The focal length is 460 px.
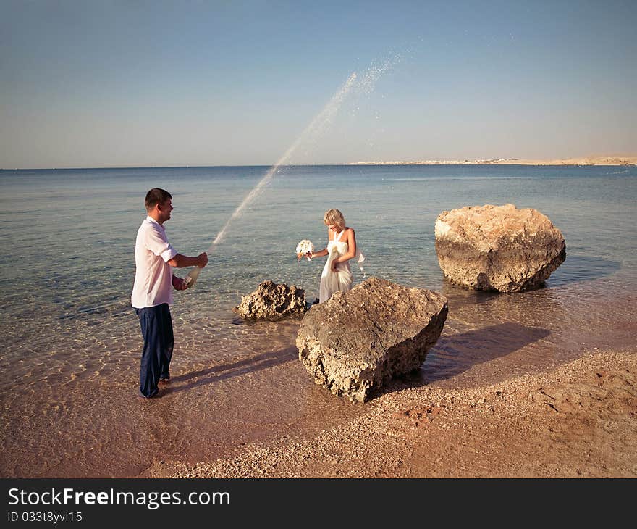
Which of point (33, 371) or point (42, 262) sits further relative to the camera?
point (42, 262)

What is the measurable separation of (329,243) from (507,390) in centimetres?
372

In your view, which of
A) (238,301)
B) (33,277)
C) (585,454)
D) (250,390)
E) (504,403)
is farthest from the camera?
(33,277)

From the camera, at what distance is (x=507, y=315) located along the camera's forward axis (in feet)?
30.8

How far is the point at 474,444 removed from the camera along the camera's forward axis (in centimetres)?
446

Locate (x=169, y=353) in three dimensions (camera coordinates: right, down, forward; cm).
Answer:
(-202, 121, 620)

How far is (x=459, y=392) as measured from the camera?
5832 millimetres

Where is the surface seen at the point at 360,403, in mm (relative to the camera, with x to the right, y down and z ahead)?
(521, 1735, 5730)

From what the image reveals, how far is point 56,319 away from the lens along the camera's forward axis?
9.30m

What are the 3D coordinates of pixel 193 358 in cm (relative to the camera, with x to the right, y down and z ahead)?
(-203, 153, 745)

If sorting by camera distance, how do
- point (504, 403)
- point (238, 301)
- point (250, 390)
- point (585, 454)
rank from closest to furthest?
point (585, 454)
point (504, 403)
point (250, 390)
point (238, 301)

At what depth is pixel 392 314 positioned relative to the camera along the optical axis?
6.14m

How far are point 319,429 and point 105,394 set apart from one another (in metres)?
3.12

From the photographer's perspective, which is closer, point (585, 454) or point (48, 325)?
point (585, 454)

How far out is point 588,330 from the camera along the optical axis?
838 centimetres

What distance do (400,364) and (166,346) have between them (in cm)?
313

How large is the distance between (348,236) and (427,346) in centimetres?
231

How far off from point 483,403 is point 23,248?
17.0 m

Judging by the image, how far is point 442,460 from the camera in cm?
423

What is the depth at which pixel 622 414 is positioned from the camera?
4.88m

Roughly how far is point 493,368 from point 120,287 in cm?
919

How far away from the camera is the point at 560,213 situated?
28.4 meters

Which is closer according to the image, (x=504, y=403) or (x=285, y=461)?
(x=285, y=461)
